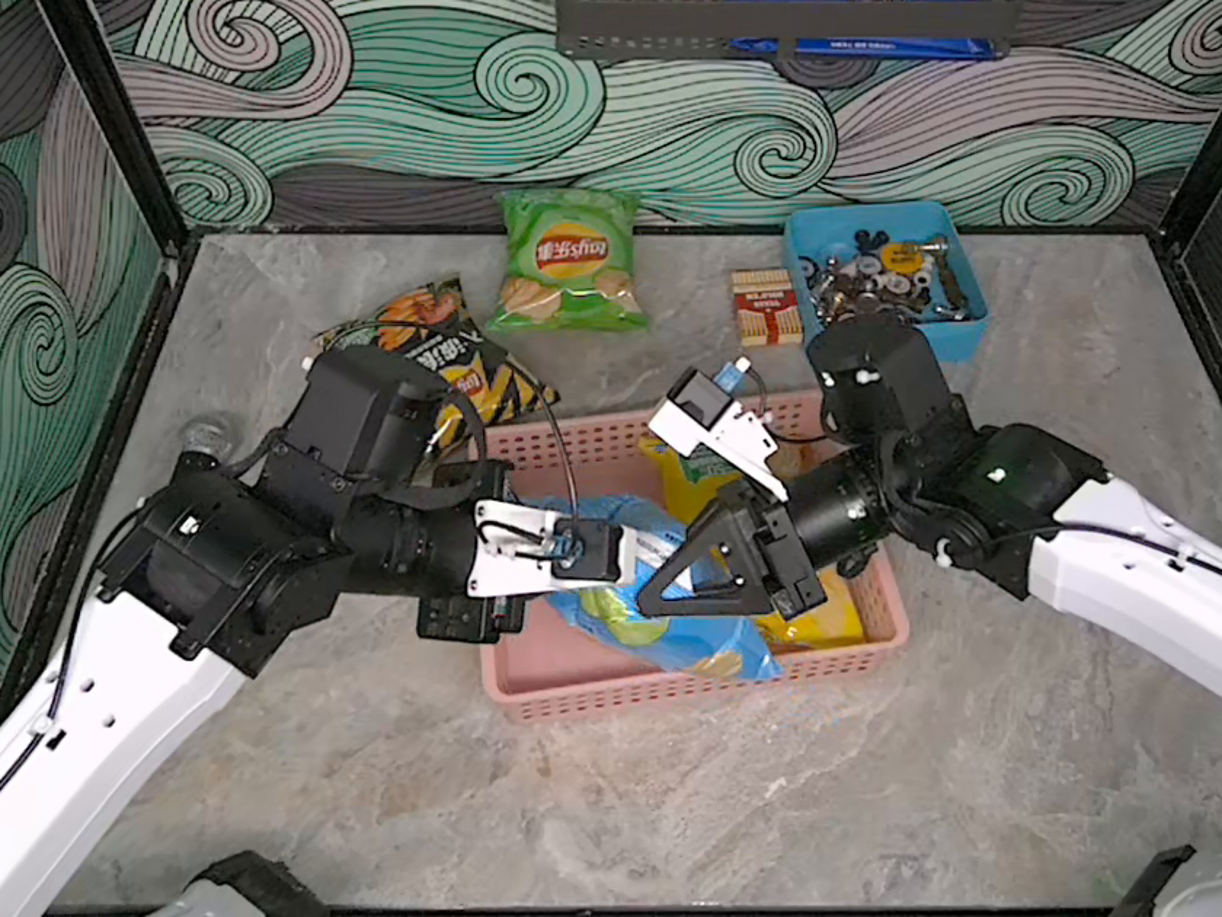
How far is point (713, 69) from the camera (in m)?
1.118
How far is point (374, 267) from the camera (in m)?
1.205
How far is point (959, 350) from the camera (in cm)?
113.2
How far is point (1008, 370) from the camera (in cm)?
110.7
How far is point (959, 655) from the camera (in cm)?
91.1
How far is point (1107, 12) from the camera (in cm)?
105.8
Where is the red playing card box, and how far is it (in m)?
(768, 315), 1.135 m
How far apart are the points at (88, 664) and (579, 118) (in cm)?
83.2
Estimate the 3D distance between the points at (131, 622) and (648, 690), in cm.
49.2
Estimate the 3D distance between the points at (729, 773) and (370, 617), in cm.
33.6
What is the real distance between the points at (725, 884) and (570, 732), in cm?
16.5
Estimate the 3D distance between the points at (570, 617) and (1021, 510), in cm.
30.7
